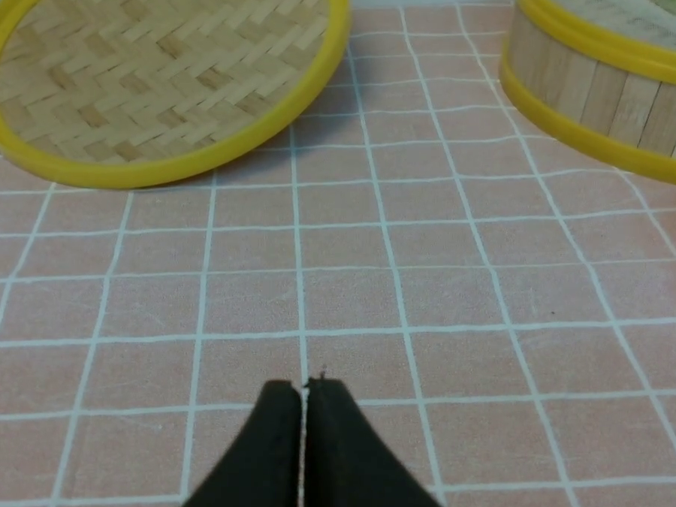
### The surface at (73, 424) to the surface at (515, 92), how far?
about 13.6 inches

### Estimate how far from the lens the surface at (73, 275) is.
about 13.0 inches

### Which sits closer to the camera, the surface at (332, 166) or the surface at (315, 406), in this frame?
the surface at (315, 406)

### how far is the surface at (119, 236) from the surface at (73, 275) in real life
about 1.4 inches

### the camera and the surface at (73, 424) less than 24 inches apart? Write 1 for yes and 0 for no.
1

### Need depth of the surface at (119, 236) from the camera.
about 14.0 inches

